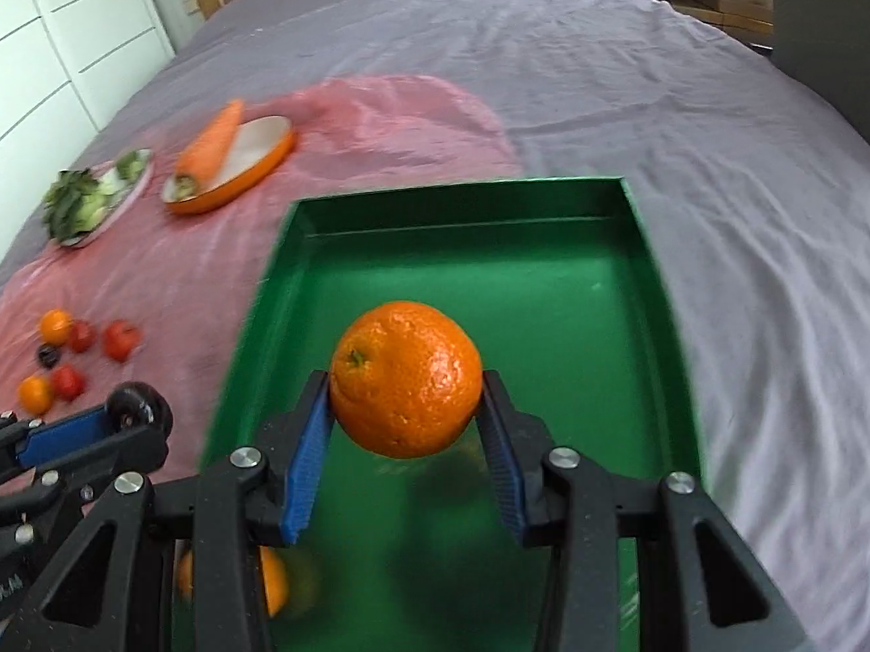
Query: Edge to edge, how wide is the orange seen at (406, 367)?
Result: 41 mm
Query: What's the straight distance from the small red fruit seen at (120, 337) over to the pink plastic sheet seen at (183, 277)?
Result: 71 mm
